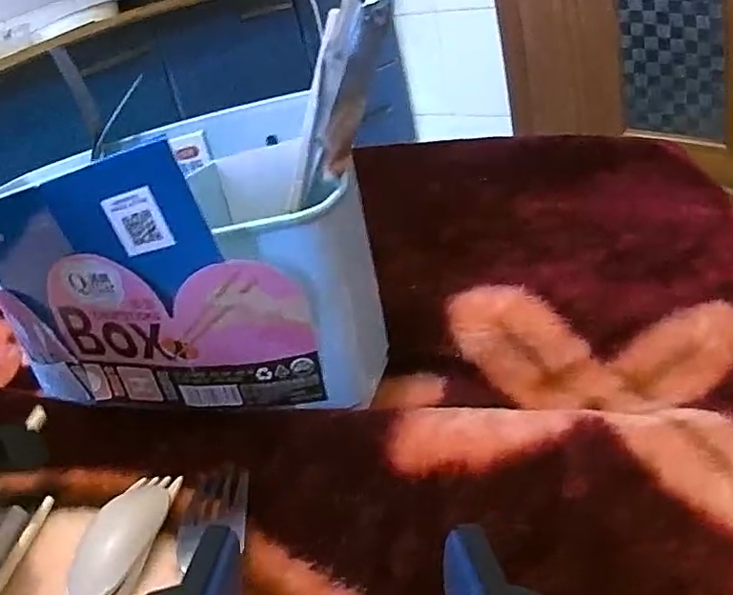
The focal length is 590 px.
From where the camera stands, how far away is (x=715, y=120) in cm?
115.4

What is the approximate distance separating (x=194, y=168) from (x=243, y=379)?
0.103m

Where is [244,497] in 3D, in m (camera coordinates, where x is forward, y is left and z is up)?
(0.188, 0.042, -0.067)

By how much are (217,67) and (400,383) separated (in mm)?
947

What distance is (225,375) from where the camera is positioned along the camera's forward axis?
0.223m

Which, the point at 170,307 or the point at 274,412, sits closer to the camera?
the point at 170,307

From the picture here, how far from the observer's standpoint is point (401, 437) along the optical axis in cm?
20.1

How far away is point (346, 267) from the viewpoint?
0.223 m

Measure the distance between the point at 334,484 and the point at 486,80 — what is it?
4.771ft

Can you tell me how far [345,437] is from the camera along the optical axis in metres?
0.207

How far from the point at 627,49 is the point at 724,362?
1.239 metres

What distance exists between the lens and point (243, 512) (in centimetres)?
18.1

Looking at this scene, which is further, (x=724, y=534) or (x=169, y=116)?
(x=169, y=116)

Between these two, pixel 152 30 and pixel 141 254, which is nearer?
pixel 141 254

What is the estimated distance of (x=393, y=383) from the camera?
257 millimetres

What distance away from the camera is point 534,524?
6.27 inches

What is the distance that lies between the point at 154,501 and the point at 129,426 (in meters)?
0.062

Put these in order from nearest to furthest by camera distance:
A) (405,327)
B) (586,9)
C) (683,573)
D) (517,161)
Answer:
1. (683,573)
2. (405,327)
3. (517,161)
4. (586,9)

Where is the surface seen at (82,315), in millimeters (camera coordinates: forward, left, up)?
(218, 115, -4)

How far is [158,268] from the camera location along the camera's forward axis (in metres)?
0.197

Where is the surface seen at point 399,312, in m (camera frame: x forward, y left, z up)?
(0.280, -0.016, -0.007)

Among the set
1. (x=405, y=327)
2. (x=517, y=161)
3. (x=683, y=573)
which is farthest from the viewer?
(x=517, y=161)

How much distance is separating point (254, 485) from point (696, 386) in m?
0.179
